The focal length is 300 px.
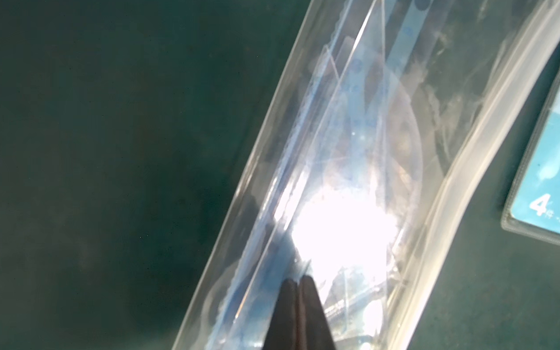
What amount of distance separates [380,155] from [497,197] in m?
0.061

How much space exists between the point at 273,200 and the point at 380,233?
4.3 cm

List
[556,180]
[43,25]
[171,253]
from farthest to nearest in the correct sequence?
[556,180] → [171,253] → [43,25]

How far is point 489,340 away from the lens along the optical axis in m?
0.145

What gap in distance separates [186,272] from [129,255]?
0.018 meters

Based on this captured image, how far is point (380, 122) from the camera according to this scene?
9.9 cm

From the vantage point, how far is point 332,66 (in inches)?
3.59

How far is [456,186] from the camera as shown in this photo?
11.5 centimetres

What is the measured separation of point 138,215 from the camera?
0.094 meters

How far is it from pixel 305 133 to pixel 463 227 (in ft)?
0.262

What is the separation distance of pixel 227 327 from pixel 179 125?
0.219 feet

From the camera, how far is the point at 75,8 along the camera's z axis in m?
0.074

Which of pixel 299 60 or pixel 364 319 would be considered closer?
pixel 299 60

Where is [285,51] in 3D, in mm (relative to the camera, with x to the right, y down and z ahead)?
(2, -36, 88)

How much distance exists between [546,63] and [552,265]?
3.54 inches

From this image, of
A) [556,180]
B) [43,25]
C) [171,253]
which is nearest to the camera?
[43,25]

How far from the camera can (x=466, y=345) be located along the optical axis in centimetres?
14.3

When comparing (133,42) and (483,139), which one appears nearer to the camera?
(133,42)

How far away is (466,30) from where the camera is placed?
0.315ft

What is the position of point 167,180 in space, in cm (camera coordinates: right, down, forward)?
(-3.4, 0.1, 9.2)

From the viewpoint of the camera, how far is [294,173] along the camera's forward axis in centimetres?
9.9

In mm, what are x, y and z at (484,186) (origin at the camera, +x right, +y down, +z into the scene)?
(84, 4, 119)
